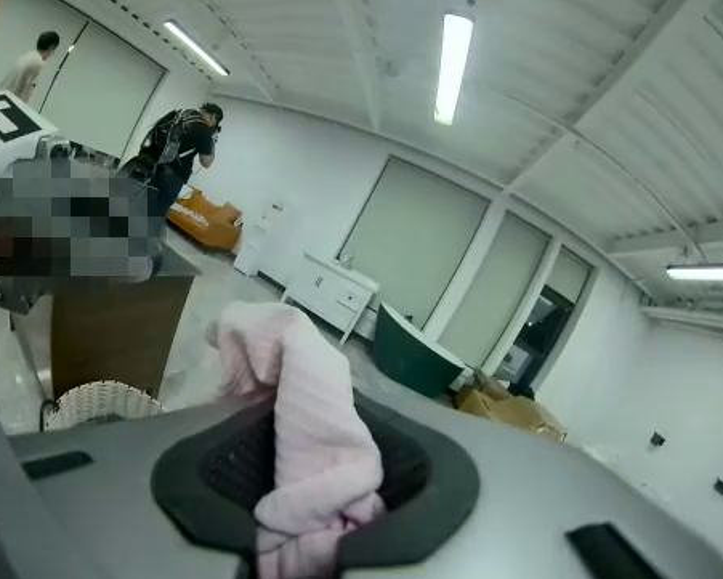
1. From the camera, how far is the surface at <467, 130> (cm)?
238.4 cm, roughly.
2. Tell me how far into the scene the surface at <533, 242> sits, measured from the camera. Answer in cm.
It's about 304.5 cm away.
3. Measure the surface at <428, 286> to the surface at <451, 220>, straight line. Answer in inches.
37.5 in
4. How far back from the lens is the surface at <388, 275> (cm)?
Close to 342.5 cm.
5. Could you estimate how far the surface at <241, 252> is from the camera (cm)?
It's about 332.6 cm away.
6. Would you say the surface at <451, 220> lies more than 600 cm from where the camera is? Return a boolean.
false
